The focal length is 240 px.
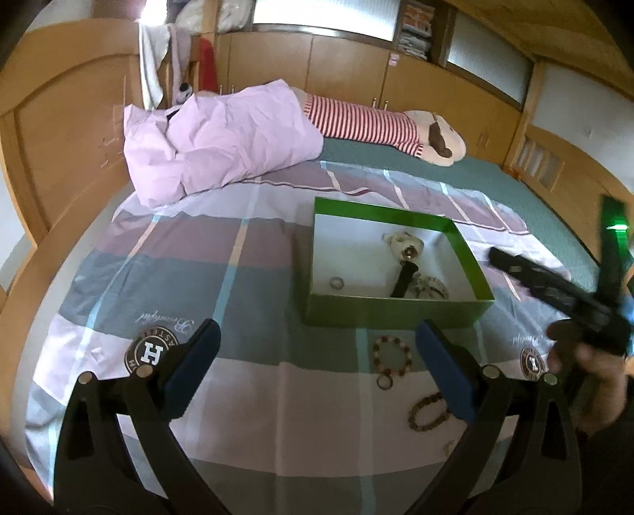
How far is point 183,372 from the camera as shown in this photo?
70 millimetres

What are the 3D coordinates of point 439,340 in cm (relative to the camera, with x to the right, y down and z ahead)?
(5.0, 3.7, 8.7)

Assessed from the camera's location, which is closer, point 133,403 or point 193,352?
point 133,403

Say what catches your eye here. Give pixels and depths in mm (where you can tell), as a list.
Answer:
- green box (396, 313): 285 mm
- striped plush toy (365, 123): 898 mm
- small ring (384, 382)
- pink pillow (222, 139): 493 mm
- pale watch (405, 245): 403 mm
- black strap (403, 281): 352 mm

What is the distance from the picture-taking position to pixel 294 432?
0.201 meters

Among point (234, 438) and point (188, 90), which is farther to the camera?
point (188, 90)

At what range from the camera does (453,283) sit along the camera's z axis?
38.4cm

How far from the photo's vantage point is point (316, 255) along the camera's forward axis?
1.314 ft

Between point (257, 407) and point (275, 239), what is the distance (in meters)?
0.277

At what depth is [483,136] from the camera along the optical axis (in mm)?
1151

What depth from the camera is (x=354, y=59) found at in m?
0.883

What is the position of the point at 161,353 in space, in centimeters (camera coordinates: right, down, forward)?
(-19.1, 12.6, 23.6)

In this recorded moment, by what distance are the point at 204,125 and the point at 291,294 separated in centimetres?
45.8

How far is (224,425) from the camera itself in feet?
0.635

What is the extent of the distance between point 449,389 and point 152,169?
0.553 m

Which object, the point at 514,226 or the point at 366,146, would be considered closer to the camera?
the point at 514,226

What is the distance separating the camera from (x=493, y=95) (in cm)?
96.3

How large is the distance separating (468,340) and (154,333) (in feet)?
1.478
